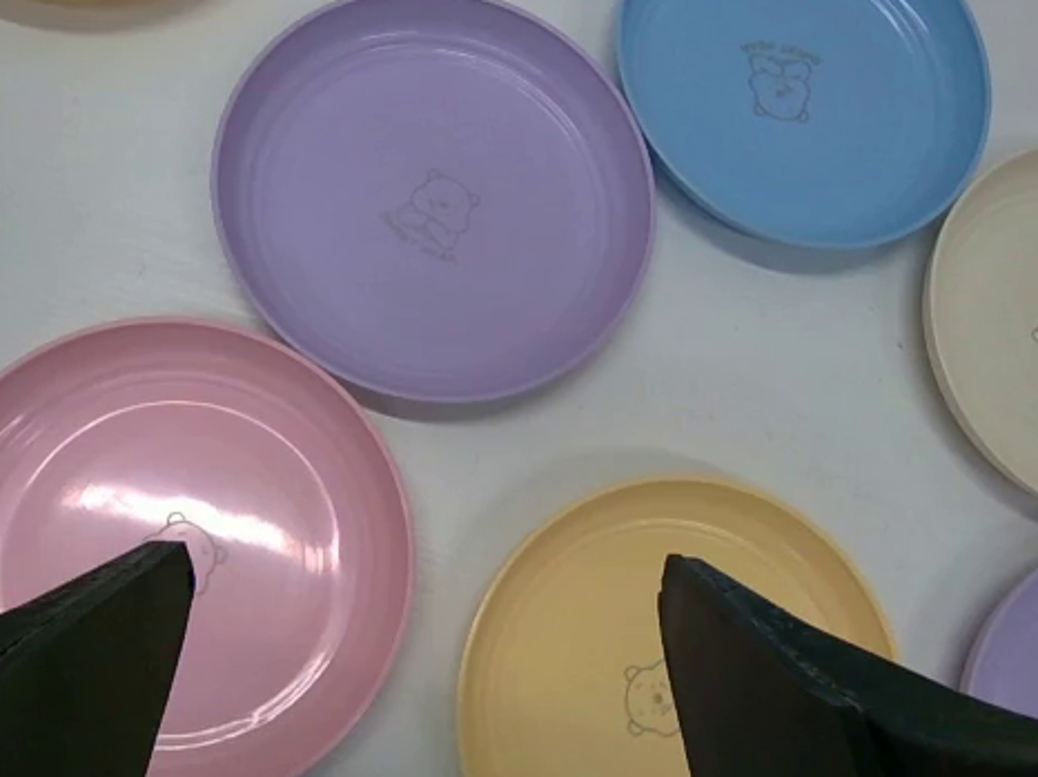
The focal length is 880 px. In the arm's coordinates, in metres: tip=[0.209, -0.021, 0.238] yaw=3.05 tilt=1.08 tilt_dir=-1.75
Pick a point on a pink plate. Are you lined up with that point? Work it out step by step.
Pink plate: pixel (130, 433)
Going straight down, the gripper lands at: (355, 613)
Offset right in the image ~ -0.096 m
Offset up in the image ~ 0.074 m
Image right, in the arm's axes = (cos(yaw), sin(yaw)) = (cos(3.05), sin(3.05)) = (-0.996, 0.091)
Image up, in the arm's axes = (-sin(yaw), cos(yaw)) = (-0.091, -0.996)
Move = offset right * image right + offset up * image up = -0.096 * (-0.996, 0.091) + 0.074 * (-0.091, -0.996) = (0.089, -0.082) m
Target = tip + move = (0.209, -0.021) + (0.089, -0.082) = (0.298, -0.103) m
Length of the move = sqrt(0.089**2 + (-0.082)**2) = 0.121 m
Lined up (within 0.02 m)? 0.121 >= 0.02, so no
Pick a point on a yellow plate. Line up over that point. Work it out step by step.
Yellow plate: pixel (571, 744)
Going straight down, the gripper lands at: (355, 613)
Offset right in the image ~ 0.094 m
Offset up in the image ~ -0.055 m
Image right, in the arm's axes = (cos(yaw), sin(yaw)) = (cos(3.05), sin(3.05)) = (-0.996, 0.091)
Image up, in the arm's axes = (-sin(yaw), cos(yaw)) = (-0.091, -0.996)
Move = offset right * image right + offset up * image up = 0.094 * (-0.996, 0.091) + (-0.055) * (-0.091, -0.996) = (-0.089, 0.063) m
Target = tip + move = (0.209, -0.021) + (-0.089, 0.063) = (0.120, 0.042) m
Length of the move = sqrt((-0.089)**2 + 0.063**2) = 0.109 m
Lined up already (within 0.02 m)? 0.109 >= 0.02, so no
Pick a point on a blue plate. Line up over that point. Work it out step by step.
Blue plate: pixel (803, 65)
Going straight down, the gripper lands at: (355, 613)
Offset right in the image ~ 0.225 m
Offset up in the image ~ 0.284 m
Image right, in the arm's axes = (cos(yaw), sin(yaw)) = (cos(3.05), sin(3.05)) = (-0.996, 0.091)
Image up, in the arm's axes = (-sin(yaw), cos(yaw)) = (-0.091, -0.996)
Move = offset right * image right + offset up * image up = 0.225 * (-0.996, 0.091) + 0.284 * (-0.091, -0.996) = (-0.250, -0.262) m
Target = tip + move = (0.209, -0.021) + (-0.250, -0.262) = (-0.041, -0.283) m
Length of the move = sqrt((-0.250)**2 + (-0.262)**2) = 0.362 m
Lined up already (within 0.02 m)? 0.362 >= 0.02, so no
